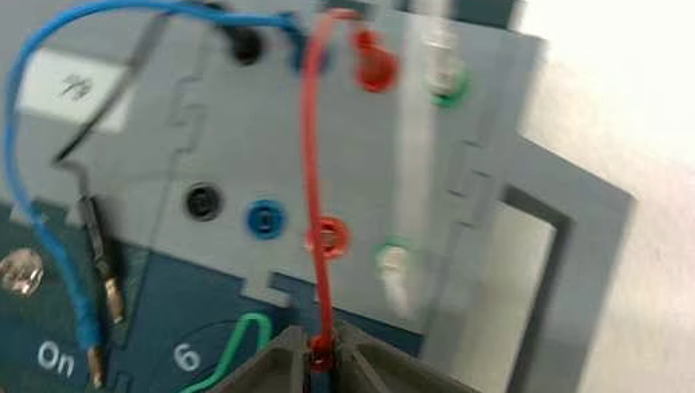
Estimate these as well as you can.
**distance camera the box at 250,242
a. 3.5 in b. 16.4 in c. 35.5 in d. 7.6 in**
d

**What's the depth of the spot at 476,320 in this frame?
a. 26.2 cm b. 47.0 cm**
a

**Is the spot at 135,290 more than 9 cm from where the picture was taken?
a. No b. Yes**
b

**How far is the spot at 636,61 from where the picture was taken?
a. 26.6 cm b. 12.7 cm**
a

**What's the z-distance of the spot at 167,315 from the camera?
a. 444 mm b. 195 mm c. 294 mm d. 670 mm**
b

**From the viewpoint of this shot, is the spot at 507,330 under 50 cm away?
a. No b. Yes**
b

